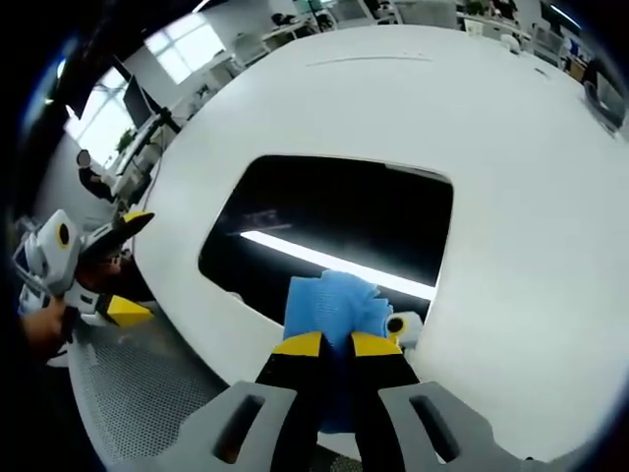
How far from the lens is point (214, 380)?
0.14 metres

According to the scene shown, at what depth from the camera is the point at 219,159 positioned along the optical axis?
0.30 m

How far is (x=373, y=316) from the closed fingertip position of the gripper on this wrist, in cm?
2.6

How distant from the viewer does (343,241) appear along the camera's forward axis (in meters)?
0.16

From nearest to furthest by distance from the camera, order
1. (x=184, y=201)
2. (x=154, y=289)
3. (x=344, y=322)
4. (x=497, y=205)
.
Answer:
1. (x=344, y=322)
2. (x=497, y=205)
3. (x=154, y=289)
4. (x=184, y=201)

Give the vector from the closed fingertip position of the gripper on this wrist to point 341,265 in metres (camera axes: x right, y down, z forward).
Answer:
(0.000, -0.035, 0.024)

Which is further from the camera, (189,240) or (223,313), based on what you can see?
(189,240)

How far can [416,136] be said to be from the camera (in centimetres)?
19.0

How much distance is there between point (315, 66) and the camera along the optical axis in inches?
14.66

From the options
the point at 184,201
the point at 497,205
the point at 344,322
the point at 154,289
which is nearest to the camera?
the point at 344,322

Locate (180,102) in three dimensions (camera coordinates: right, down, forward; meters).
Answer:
(-3.292, -3.052, 3.018)

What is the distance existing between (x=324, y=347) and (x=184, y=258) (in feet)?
0.76

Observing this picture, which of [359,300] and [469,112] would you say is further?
[469,112]

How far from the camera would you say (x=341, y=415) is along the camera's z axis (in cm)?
8.0

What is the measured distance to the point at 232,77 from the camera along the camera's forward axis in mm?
3251

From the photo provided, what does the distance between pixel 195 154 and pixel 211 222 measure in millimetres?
245

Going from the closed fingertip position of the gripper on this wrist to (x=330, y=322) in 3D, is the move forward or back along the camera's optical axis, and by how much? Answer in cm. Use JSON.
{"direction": "back", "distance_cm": 2.3}

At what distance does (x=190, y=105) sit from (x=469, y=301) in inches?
214.58

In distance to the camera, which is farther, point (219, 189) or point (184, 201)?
point (184, 201)

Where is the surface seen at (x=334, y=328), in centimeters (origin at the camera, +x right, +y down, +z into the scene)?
(0.4, 4.8, 10.2)

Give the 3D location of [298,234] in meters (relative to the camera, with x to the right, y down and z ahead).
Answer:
(-0.024, -0.003, 0.175)

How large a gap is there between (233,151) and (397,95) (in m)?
0.27

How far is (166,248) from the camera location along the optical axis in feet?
0.83

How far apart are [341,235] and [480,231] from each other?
11.5 centimetres

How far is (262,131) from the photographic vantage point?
28.6 cm

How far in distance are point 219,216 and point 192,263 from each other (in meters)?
0.07

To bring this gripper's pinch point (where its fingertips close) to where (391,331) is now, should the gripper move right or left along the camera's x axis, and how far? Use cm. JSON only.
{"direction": "right", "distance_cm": 2.8}
